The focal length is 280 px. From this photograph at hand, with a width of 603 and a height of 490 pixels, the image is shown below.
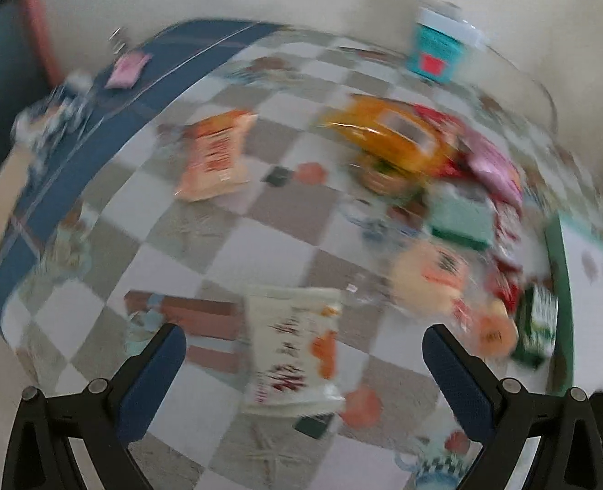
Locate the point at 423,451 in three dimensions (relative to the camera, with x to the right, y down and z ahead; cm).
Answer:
(8.6, 14.6, 14.5)

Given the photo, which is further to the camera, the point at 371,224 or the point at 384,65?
the point at 384,65

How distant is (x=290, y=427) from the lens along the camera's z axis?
15.3 cm

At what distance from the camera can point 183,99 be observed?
0.992ft

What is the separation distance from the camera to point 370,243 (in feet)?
0.729

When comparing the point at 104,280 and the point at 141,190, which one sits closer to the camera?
the point at 104,280

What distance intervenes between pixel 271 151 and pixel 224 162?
0.216 ft

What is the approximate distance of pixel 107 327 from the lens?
172mm

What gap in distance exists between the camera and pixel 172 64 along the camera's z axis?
1.163 ft

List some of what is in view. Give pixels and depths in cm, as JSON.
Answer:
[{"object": "worktop", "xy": [258, 251], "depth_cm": 21.2}, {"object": "orange packet", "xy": [216, 155], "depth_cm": 21.5}, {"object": "white snack packet", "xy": [292, 343], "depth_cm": 16.4}]

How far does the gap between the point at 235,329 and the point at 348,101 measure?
0.292 m

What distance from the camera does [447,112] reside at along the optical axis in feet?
1.090

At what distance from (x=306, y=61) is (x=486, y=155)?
293 mm

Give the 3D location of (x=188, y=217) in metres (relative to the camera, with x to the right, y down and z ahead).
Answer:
(-0.095, -0.023, 0.221)

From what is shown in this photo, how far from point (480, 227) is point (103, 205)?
0.341 metres

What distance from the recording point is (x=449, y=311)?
15.9 cm

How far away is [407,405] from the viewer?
0.536 feet
